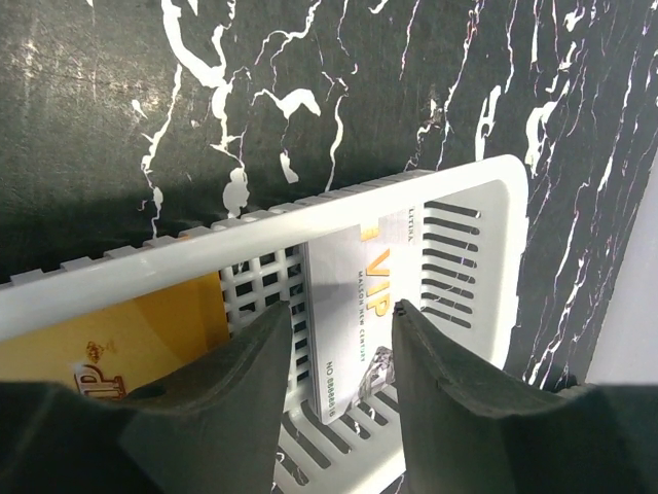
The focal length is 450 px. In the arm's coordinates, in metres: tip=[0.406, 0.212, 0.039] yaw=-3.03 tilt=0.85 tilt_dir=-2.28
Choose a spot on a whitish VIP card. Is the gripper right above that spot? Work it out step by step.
Whitish VIP card: pixel (361, 259)
Going straight down, the gripper lands at: (322, 299)
Gap right in the image ~ 0.019 m
Gap up in the image ~ 0.011 m
Image right, in the arm's axes = (cos(yaw), sin(yaw)) = (cos(-3.03), sin(-3.03)) = (-0.994, -0.111)
Image up, in the arm's axes = (-sin(yaw), cos(yaw)) = (0.111, -0.994)
Move = gap right * image right + gap up * image up = 0.019 * (-0.994, -0.111) + 0.011 * (0.111, -0.994) = (-0.018, -0.013) m
Goal = tip + move = (0.406, 0.212) + (-0.018, -0.013) = (0.388, 0.199) m
Length of the move = sqrt((-0.018)**2 + (-0.013)**2) = 0.022 m
Lined up (within 0.02 m)? 0.022 >= 0.02, so no
